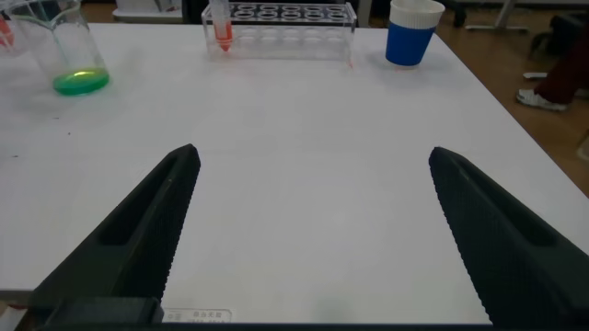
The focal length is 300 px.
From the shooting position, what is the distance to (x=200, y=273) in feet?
0.771

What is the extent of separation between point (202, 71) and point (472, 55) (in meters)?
2.435

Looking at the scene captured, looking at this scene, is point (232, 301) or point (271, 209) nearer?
point (232, 301)

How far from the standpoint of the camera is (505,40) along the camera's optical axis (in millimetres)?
2463

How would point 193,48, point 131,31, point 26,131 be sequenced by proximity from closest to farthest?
1. point 26,131
2. point 193,48
3. point 131,31

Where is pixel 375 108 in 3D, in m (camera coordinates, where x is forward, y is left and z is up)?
(0.404, -0.113, 0.082)

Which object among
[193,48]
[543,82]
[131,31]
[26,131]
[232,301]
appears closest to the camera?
[232,301]

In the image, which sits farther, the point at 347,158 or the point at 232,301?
the point at 347,158

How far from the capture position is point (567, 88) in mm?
1633

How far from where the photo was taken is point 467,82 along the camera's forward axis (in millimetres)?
459

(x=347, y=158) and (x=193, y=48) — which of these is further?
(x=193, y=48)

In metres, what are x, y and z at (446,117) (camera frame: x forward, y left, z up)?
(0.392, -0.204, 0.068)

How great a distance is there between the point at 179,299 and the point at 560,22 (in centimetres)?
299.5

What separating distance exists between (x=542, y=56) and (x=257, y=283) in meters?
2.948

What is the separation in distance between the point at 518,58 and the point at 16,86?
2.848 metres

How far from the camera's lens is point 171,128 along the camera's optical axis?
368mm

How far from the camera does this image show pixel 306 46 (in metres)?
0.498

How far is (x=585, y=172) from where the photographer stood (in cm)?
135.1

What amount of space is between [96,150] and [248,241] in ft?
0.713

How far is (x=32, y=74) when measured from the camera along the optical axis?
1.508ft

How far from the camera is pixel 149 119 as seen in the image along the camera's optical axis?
0.378 m

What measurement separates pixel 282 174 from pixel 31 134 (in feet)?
1.010

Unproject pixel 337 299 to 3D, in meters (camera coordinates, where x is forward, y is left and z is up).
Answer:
(0.223, -0.034, -0.098)
